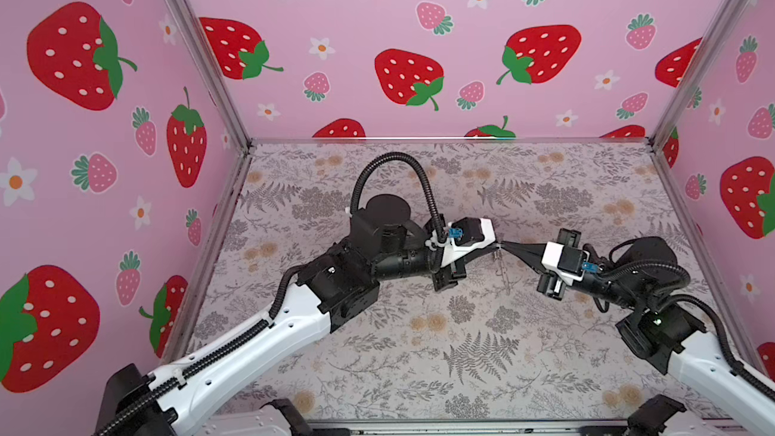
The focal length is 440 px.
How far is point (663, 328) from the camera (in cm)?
56.6
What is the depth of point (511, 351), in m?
0.871
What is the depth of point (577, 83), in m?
1.138
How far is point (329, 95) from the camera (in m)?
1.162
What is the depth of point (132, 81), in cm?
80.7
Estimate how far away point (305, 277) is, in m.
0.531
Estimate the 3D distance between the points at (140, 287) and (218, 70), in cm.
54.4
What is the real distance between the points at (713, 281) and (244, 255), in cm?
109.7
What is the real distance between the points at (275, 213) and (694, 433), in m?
0.932
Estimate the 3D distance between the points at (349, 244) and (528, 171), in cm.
72.5
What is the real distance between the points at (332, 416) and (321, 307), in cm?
41.2
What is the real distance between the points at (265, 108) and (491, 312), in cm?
80.0
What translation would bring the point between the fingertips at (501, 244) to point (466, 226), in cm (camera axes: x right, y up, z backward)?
-6.2, 3.8, 11.5
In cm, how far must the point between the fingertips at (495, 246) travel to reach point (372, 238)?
22.3
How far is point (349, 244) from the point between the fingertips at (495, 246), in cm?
22.9
